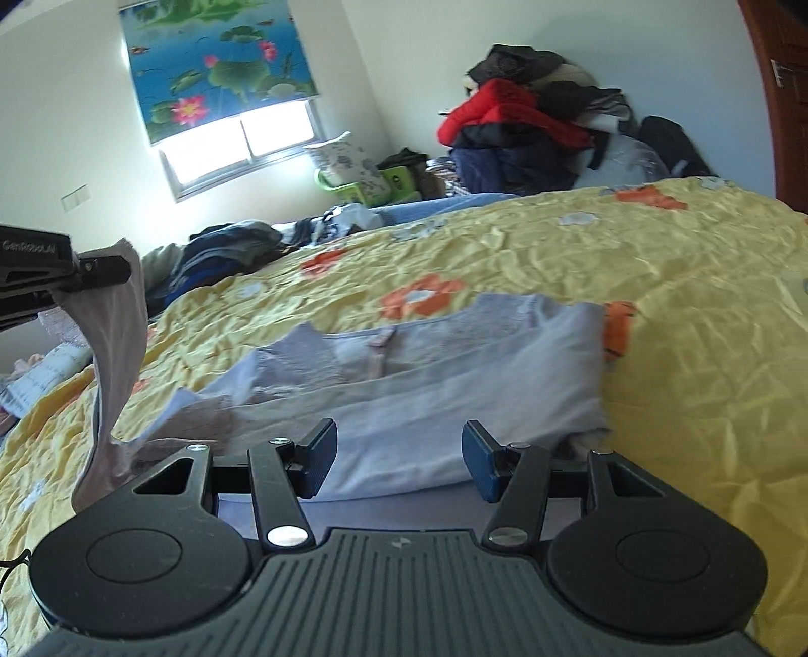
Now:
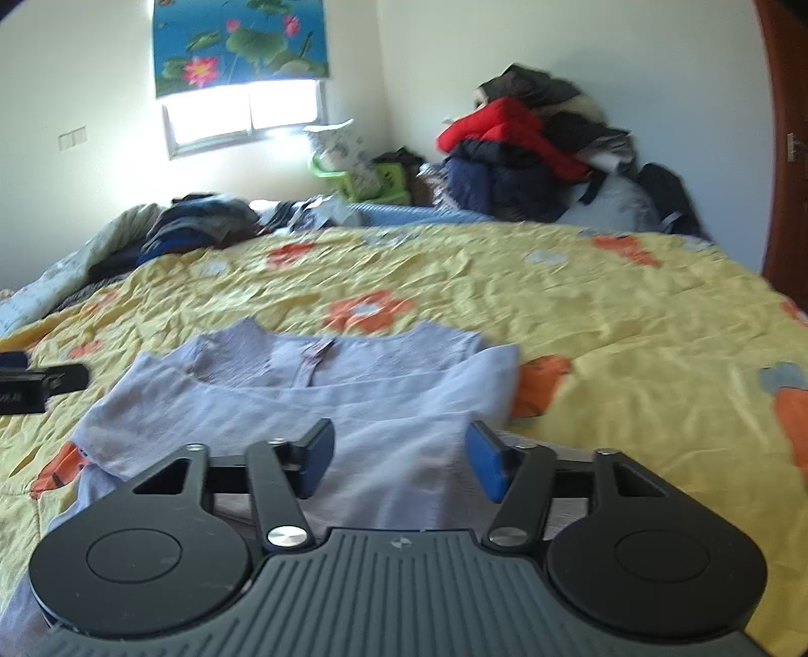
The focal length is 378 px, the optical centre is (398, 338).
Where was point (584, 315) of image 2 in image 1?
[631, 262]
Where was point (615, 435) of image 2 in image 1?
[693, 361]
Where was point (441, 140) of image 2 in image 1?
[441, 133]
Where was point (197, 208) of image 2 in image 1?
[220, 236]
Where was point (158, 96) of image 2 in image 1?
[152, 143]
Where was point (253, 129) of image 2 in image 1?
[253, 157]
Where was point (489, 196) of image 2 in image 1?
[501, 178]
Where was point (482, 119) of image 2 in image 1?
[477, 104]
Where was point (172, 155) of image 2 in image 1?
[178, 197]
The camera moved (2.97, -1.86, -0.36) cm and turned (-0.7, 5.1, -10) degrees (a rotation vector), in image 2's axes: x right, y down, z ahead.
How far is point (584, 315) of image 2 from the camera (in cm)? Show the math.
Same point in image 1: (631, 262)
Lens distortion: too large to triangulate
Depth by eye ≈ 34.9 cm
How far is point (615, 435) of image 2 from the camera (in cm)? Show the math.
Same point in image 1: (693, 361)
Lens distortion: too large to triangulate
Depth by eye ≈ 20.9 cm
